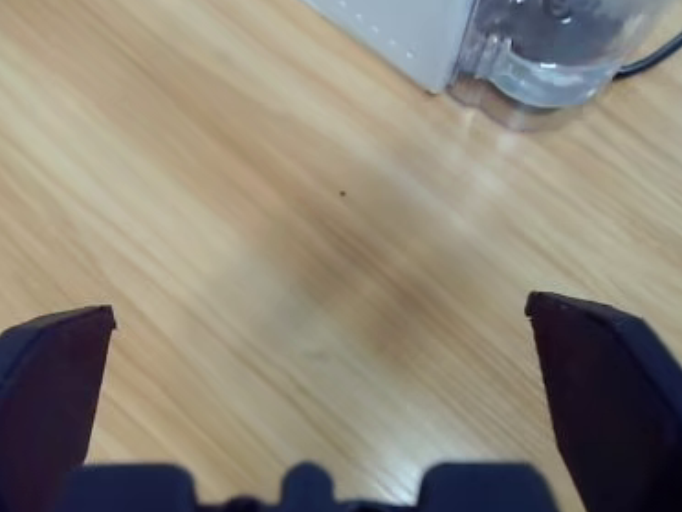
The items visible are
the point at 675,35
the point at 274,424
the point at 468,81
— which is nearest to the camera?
the point at 274,424

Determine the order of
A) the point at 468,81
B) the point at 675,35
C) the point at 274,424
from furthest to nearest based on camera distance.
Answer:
the point at 675,35 → the point at 468,81 → the point at 274,424

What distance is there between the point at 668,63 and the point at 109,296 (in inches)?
13.20

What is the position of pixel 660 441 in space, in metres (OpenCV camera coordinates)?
(0.044, 0.026, 0.075)

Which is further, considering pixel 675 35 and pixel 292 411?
pixel 675 35

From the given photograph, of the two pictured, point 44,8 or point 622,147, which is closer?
point 622,147

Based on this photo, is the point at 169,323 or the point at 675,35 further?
the point at 675,35

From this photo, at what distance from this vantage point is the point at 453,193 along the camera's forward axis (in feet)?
1.019

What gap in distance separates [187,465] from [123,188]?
0.162 metres

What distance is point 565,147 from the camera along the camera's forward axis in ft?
1.038

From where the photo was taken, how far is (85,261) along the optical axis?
30.4 cm

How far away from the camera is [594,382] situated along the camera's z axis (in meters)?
0.095

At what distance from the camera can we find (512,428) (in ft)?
0.904

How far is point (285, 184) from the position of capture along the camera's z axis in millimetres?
314

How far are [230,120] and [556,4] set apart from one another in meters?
0.175

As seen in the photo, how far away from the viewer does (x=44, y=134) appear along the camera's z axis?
326mm

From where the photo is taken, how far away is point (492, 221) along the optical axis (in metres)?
0.306

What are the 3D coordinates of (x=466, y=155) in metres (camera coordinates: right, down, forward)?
(0.069, -0.054, 0.316)

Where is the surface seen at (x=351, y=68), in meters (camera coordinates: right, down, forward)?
(0.005, -0.106, 0.333)

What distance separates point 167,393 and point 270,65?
7.79 inches

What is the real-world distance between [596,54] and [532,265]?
101 mm

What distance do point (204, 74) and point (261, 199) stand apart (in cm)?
8.5

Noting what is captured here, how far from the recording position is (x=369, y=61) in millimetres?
334
